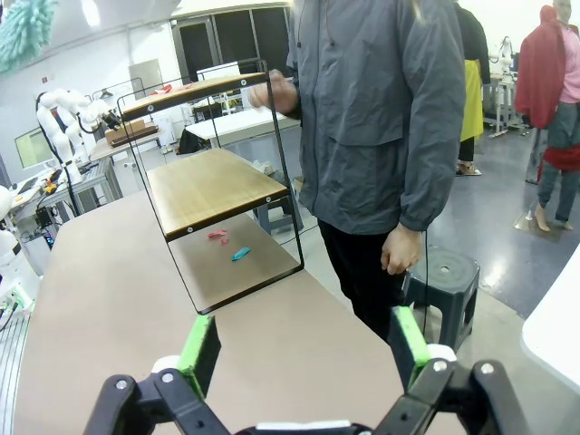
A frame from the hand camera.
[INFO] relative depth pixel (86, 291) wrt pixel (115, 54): -420.1 cm
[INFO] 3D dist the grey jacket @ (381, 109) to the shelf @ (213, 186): 34.3 cm
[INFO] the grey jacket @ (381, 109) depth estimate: 57.1 cm
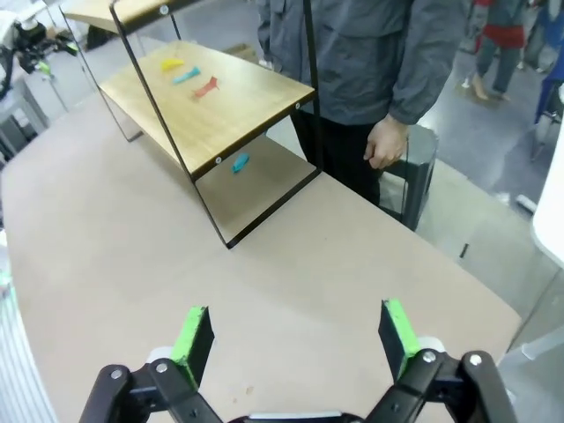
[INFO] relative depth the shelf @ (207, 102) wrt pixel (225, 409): 7.4 cm
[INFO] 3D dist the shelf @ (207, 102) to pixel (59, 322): 43.4 cm
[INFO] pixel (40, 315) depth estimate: 43.2 cm
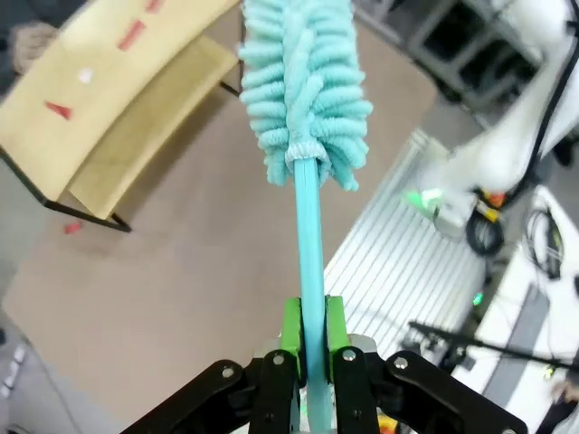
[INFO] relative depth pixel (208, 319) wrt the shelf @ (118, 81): 31.5 cm
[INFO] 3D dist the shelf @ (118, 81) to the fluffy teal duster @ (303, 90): 35.3 cm
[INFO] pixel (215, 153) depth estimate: 71.2 cm
